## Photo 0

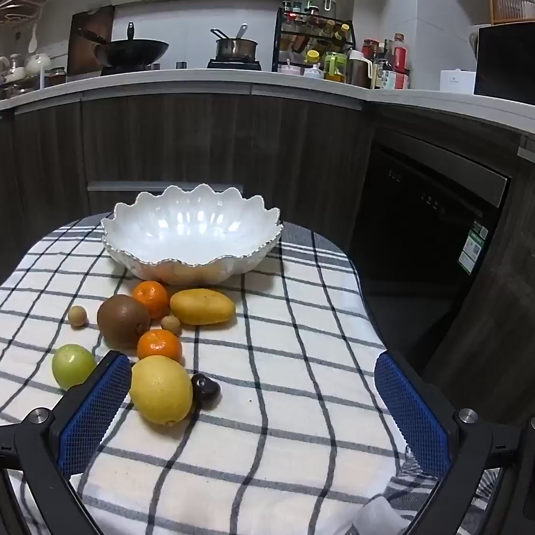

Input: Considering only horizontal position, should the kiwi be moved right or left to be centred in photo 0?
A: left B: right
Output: B
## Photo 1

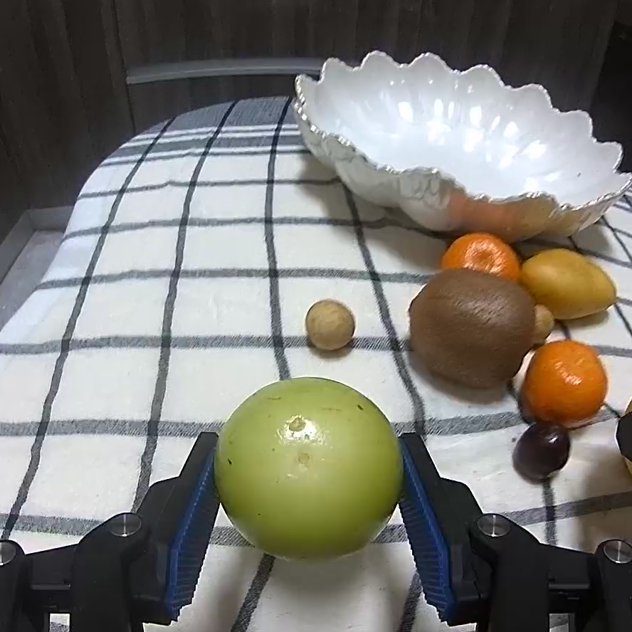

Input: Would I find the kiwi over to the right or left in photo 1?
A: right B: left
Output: A
